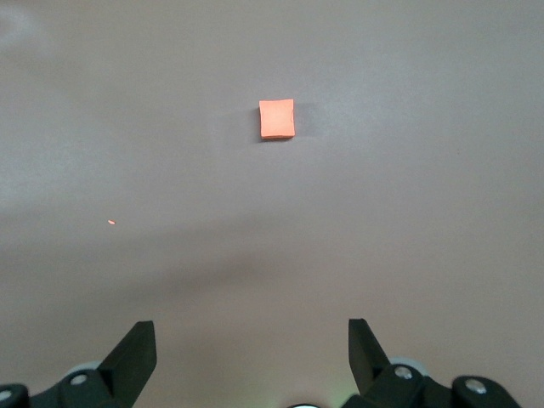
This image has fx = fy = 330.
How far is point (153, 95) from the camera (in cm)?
62.7
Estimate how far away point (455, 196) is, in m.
0.638
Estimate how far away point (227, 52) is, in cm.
61.2
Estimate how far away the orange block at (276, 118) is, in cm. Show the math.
True span ≈ 6.5 cm
Edge pixels: (276, 100), (277, 138)
Span in pixels = √((277 − 276)² + (138 − 100)²) = 38 px
Depth = focal length × true span / span in pixels = 330 × 6.5 / 38 = 56.4 cm
